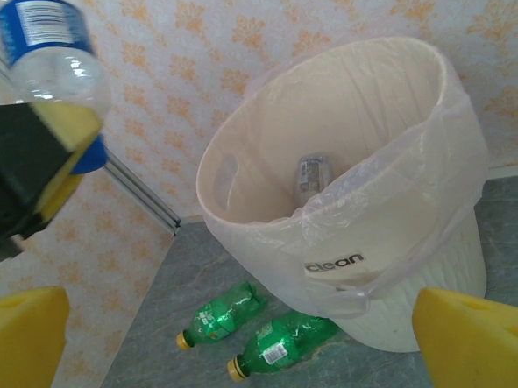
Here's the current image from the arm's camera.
how far the green bottle located at x=294, y=335 from gripper fingers
I need it in centimetres.
=> 41.9
Does the end effector need a leftward or rightward shift to align with the bin located at x=382, y=103?
=> right
Determine the displacement, expressed in the gripper frame, that brings the fingertips to the blue-capped bottle located at x=33, y=6. I need it in centimetres.
=> left 13.0 / up 7.4 / forward 16.9
